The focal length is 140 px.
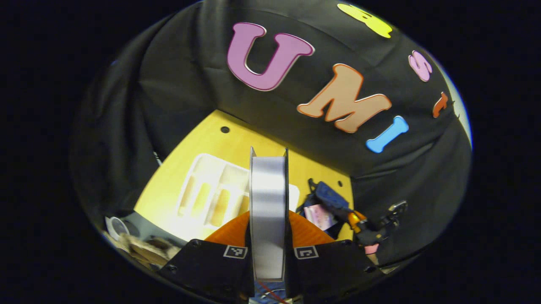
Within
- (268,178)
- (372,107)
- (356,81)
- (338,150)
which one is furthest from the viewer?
(338,150)

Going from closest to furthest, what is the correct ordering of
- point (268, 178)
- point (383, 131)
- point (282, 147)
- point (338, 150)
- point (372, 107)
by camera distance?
point (268, 178) → point (372, 107) → point (383, 131) → point (338, 150) → point (282, 147)

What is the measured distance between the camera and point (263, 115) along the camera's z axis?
63.9 cm

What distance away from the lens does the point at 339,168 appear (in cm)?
84.6

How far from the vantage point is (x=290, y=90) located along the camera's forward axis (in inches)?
17.89

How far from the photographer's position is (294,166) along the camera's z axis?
0.767 meters

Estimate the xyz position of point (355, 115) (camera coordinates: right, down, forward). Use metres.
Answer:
(0.350, -0.186, 0.465)

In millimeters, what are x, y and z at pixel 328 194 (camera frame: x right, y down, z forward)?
(314, 249, 665)

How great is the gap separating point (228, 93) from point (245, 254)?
669 millimetres

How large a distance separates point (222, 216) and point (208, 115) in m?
0.680

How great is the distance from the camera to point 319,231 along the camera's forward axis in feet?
0.297

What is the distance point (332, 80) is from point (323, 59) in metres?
0.089

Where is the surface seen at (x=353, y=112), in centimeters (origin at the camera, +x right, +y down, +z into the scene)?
(33.2, -19.6, 45.2)

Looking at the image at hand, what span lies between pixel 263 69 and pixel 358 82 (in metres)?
0.333

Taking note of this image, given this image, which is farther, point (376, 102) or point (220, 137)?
point (220, 137)

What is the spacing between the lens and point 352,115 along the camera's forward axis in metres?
0.467

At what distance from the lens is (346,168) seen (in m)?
0.828

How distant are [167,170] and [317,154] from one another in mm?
797

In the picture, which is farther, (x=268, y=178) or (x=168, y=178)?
(x=168, y=178)

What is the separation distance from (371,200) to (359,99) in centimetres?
91.5

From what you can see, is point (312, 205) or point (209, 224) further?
point (312, 205)

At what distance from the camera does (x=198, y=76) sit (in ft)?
1.532

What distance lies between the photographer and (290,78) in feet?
1.316
